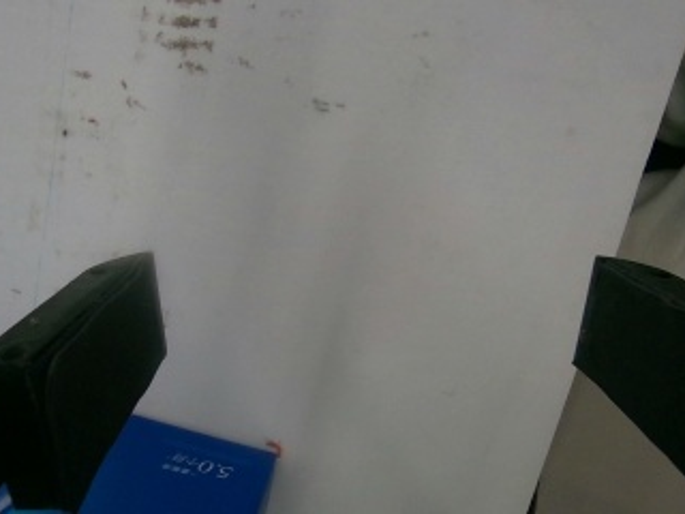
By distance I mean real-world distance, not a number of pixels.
(1) What's the straight distance from point (364,106) over to point (429,54)? No need to be exact. Don't use digits.
Solution: thirty-nine millimetres
(2) From this vantage point, how far off is point (651,108)? No need to be exact. Don't use digits.
Solution: two hundred twenty-seven millimetres
(3) I'd like the distance from the camera to point (3,264). No need to be exact. Don't use digits.
Solution: two hundred fifty millimetres
(4) Point (364,106): less than 140 millimetres from camera?
Solution: nope
(5) Guess how far point (429,54) is from the lens. No need to be exact. Don't use digits.
Solution: two hundred twenty-seven millimetres
